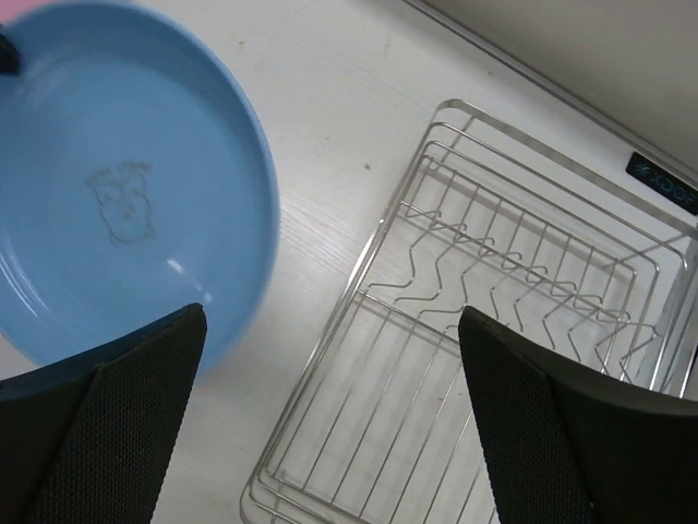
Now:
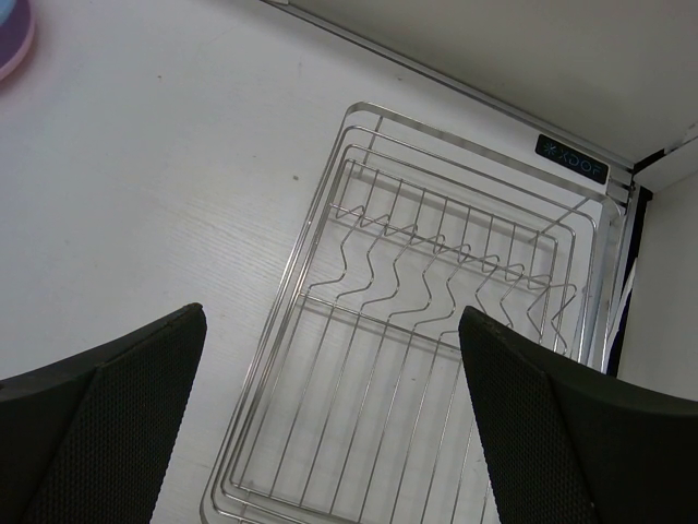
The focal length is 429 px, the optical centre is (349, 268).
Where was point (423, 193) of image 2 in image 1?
[500, 202]
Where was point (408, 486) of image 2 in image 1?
[441, 502]
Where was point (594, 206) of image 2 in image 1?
[682, 239]
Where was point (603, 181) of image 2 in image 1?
[695, 212]
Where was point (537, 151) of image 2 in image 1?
[627, 170]
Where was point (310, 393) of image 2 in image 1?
[355, 393]
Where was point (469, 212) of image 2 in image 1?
[546, 228]
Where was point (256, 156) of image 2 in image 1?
[331, 140]
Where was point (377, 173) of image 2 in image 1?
[455, 173]
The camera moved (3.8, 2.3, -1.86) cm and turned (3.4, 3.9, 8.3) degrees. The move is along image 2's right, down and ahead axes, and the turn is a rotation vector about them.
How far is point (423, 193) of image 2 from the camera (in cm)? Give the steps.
Match in image 1: (500, 202)
Lens distortion: small
Without the rotation = (500, 202) rotated by (-3.4, -3.9, -8.3) degrees = (458, 210)
Parallax in x = 458 - 423 = 35 px
Pixels from centre = 458 - 349 = 109 px
Depth = (focal length * move right - pixels from centre * move ahead) / parallax = (429 * 3.8 - 109 * (-1.86)) / 35 = (1630.2 - (-202.74)) / 35 = 1832.94 / 35 = 52.4 cm
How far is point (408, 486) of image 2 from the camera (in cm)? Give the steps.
Match in image 1: (441, 502)
Lens distortion: small
Without the rotation = (441, 502) rotated by (-3.4, -3.9, -8.3) degrees = (449, 518)
Parallax in x = 449 - 408 = 41 px
Pixels from centre = 449 - 349 = 100 px
Depth = (focal length * move right - pixels from centre * move ahead) / parallax = (429 * 3.8 - 100 * (-1.86)) / 41 = (1630.2 - (-186)) / 41 = 1816.2 / 41 = 44.3 cm
